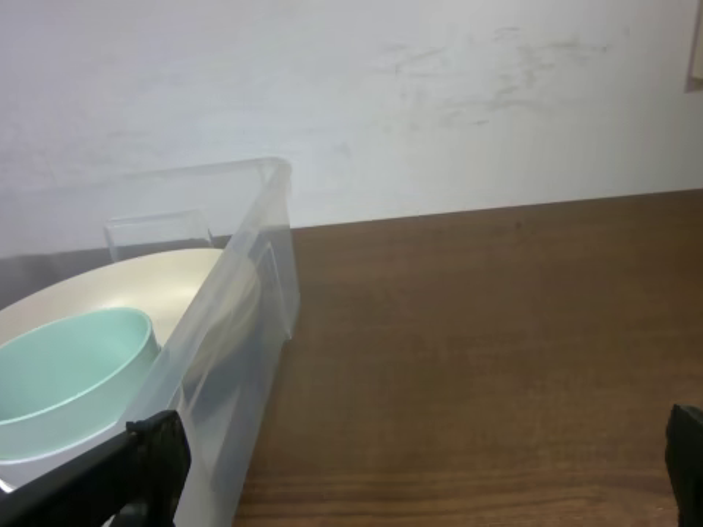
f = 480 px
**Question:** does the gripper need to shift right to line up with the bowl seen at <49, 388>
Yes or no?
**Answer:** No

**Question:** Along the line the hand is pointing, how far ahead of the fingertips does the bowl seen at <49, 388> lie?
**Answer:** 0.105 m from the fingertips.

